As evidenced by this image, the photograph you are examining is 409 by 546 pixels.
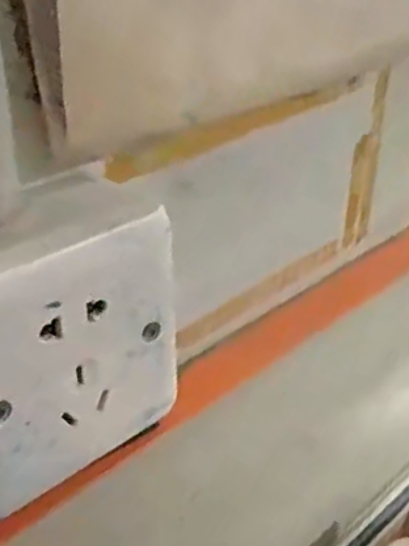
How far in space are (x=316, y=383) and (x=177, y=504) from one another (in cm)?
11.4

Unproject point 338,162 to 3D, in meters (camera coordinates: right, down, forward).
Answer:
(0.071, -0.057, 0.397)

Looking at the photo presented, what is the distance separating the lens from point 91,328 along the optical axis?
9.59 inches

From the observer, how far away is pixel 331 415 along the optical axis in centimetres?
43.7

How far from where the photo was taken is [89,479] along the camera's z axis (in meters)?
0.287

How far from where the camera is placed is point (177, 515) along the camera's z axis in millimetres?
340

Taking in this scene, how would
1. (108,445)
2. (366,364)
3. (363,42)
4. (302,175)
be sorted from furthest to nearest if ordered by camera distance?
1. (366,364)
2. (302,175)
3. (363,42)
4. (108,445)

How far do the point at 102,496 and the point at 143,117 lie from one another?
0.481ft

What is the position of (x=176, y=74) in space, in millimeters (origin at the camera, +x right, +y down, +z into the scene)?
(-9, -67, 273)

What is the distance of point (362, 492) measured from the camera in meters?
0.514

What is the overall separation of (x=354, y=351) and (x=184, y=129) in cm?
19.9

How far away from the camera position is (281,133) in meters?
0.349

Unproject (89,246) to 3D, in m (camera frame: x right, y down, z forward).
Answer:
(-0.034, -0.007, 0.232)

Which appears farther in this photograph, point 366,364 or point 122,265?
point 366,364

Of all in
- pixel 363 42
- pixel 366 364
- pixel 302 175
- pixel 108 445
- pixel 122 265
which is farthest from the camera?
pixel 366 364

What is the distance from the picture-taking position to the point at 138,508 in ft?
1.041

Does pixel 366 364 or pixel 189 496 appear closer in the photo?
pixel 189 496

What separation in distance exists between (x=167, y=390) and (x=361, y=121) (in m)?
0.194

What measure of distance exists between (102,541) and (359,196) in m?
0.236

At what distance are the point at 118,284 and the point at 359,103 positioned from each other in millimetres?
200

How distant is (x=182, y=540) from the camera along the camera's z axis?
1.150 ft

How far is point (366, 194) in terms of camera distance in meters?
0.429

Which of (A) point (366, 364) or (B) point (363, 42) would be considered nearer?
(B) point (363, 42)
